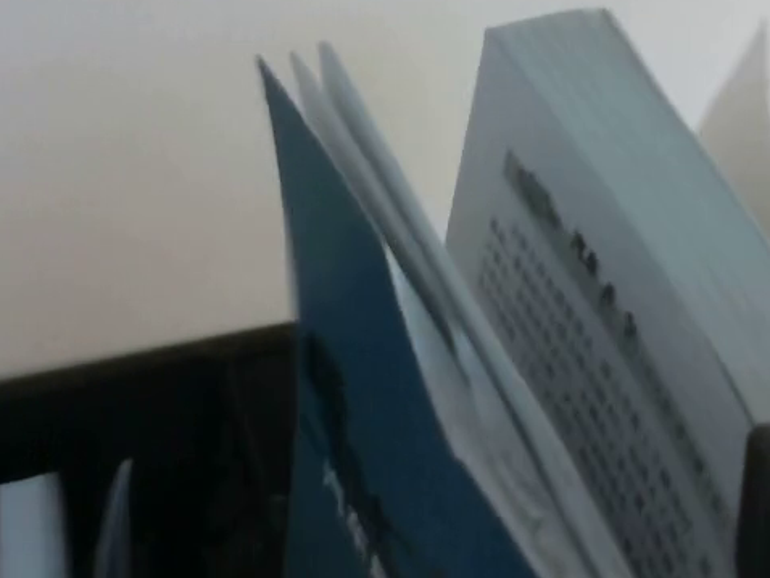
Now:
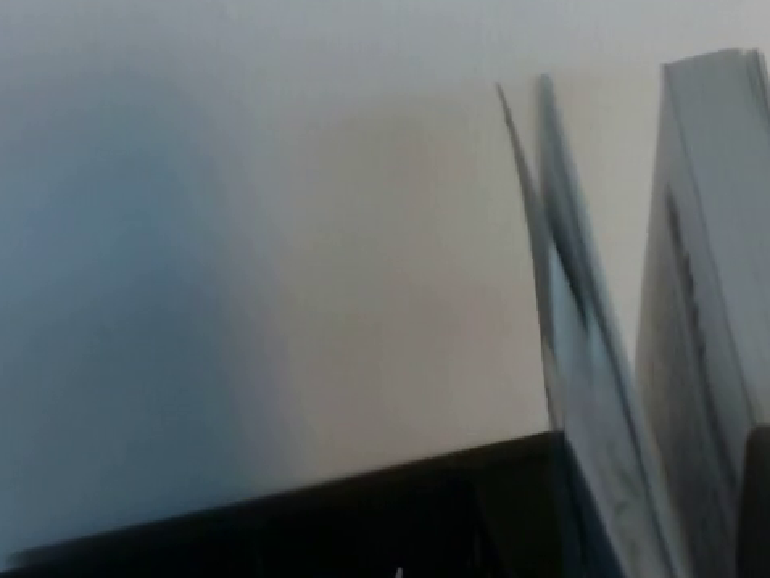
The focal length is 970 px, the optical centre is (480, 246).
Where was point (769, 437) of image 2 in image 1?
on the gripper
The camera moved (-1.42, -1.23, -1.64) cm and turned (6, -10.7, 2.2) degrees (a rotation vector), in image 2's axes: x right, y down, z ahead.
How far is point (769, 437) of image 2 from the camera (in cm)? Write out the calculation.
Same point in image 1: it moves with the camera, so can't triangulate
Depth ≈ 10.6 cm
